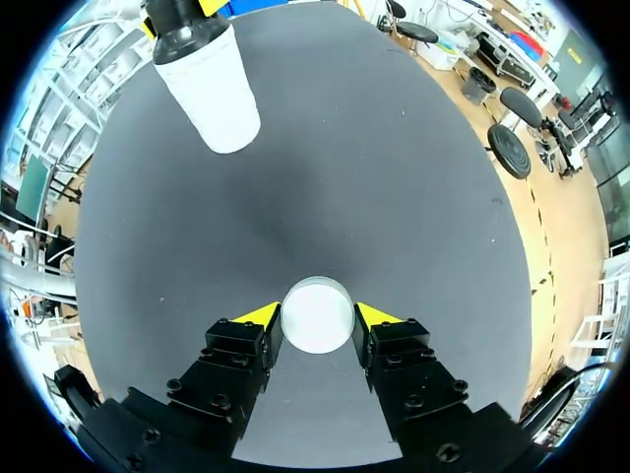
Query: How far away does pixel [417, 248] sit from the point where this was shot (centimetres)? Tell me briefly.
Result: I'd estimate 15.5 cm.
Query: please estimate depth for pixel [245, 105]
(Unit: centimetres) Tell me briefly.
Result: Roughly 15.1 cm from the viewpoint.
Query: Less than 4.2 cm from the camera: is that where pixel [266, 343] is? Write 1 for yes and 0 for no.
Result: 0
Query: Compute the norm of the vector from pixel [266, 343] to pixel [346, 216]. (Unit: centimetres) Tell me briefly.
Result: Straight line: 11.4 cm.
